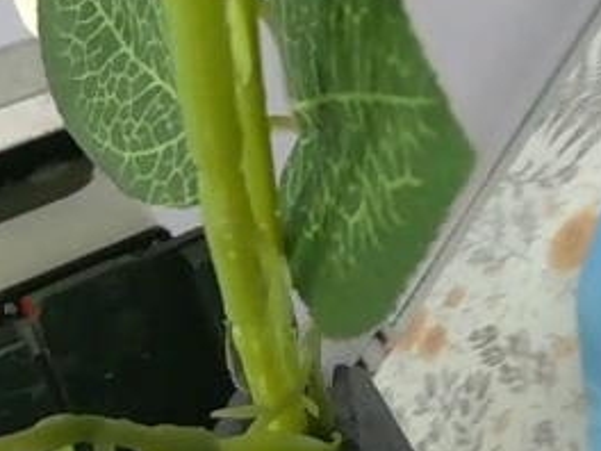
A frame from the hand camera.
Prompt: Can you tell how far point [567, 381] is from the camera? In mm, please. A rough figure will do. Format: JSON
Response: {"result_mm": 590}

Prompt: So how far away from us is point [527, 5] in this picture? In mm, please. A rough figure will do. Format: JSON
Response: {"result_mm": 830}

Prompt: Which is at less depth: point [549, 169] or point [251, 206]? Format: JSON
Response: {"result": "point [251, 206]"}

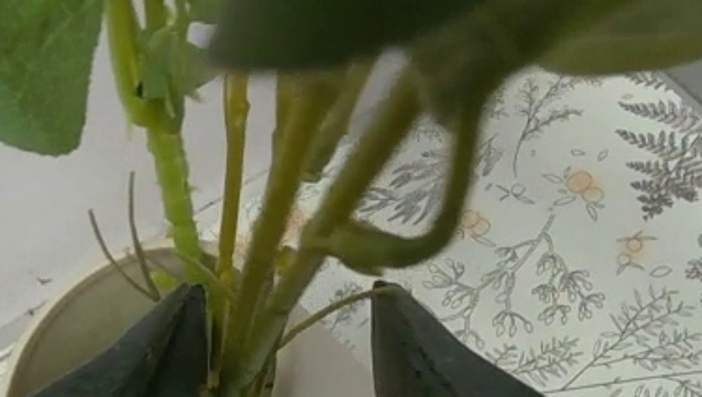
Prompt: Can you tell how far point [199, 293] is from the camera? In mm, please. A rough figure will do. Format: JSON
Response: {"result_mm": 139}

Prompt: So how far away from us is point [478, 324] in this picture? In mm, please. A rough figure will do. Format: JSON
Response: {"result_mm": 390}

Prompt: Which is at less depth: point [96, 377] or point [115, 191]? Format: JSON
Response: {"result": "point [96, 377]"}

